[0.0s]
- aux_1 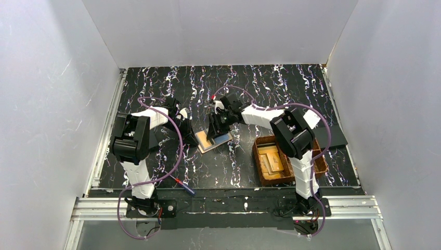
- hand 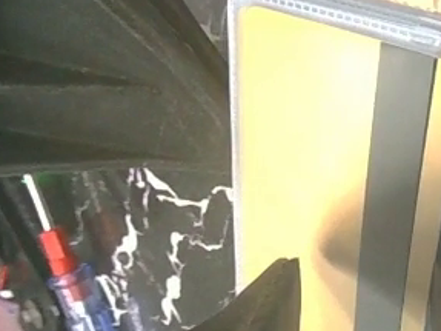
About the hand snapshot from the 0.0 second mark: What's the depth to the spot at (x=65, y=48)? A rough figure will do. About 158 millimetres
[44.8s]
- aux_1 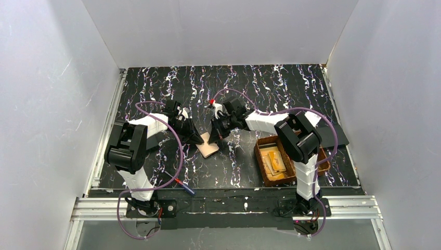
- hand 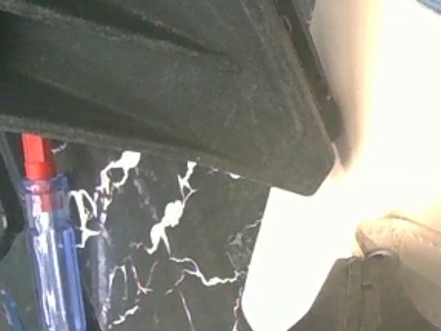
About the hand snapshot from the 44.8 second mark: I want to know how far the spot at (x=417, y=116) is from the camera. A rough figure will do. About 139 millimetres
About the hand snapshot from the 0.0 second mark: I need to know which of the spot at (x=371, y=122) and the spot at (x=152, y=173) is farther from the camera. The spot at (x=152, y=173)
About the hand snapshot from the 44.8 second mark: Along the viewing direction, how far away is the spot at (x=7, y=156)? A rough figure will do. About 393 millimetres
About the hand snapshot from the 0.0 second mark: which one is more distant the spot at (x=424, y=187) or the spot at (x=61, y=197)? The spot at (x=61, y=197)
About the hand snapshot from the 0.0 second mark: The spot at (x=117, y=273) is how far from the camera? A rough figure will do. About 329 millimetres
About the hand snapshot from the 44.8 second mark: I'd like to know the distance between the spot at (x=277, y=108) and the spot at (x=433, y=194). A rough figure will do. About 38 millimetres
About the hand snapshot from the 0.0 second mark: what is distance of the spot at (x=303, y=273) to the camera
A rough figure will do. About 166 millimetres
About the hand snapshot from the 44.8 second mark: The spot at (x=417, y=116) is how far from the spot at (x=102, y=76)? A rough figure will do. About 64 millimetres
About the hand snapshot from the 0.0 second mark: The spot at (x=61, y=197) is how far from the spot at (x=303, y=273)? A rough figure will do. About 213 millimetres
